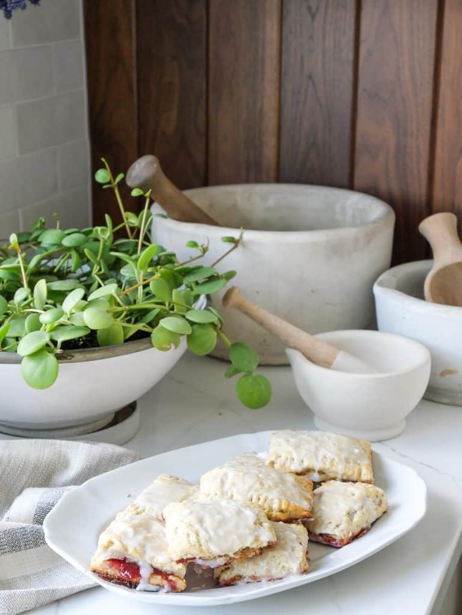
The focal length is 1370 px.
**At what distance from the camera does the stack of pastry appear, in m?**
approx. 1.12 meters

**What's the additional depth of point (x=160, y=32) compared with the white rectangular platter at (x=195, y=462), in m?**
approx. 0.48 meters

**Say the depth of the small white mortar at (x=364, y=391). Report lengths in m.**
approx. 1.34 meters

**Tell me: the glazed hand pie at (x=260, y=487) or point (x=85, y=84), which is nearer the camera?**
the glazed hand pie at (x=260, y=487)

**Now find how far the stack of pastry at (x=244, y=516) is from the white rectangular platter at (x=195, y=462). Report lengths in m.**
approx. 0.17 meters

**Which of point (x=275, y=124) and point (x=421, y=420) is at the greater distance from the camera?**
point (x=275, y=124)

